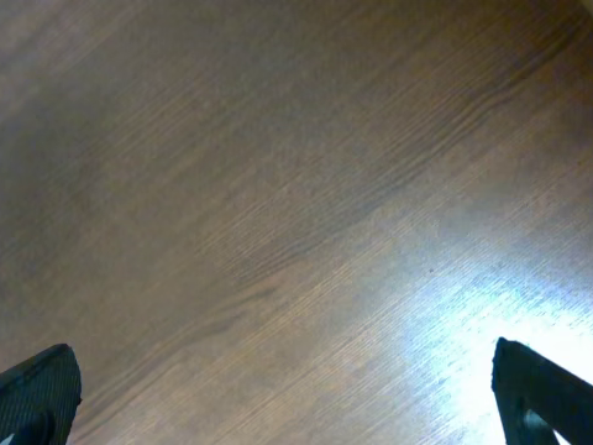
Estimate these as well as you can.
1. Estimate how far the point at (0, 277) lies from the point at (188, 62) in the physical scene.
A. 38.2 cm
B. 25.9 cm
B
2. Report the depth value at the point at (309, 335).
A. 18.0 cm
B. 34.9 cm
B
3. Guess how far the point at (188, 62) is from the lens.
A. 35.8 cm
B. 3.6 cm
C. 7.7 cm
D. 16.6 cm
A
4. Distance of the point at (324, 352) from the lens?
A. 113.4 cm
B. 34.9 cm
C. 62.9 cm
B
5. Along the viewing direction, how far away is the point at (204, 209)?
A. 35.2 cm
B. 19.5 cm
A
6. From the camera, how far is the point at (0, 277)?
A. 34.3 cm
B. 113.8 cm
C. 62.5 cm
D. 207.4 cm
A
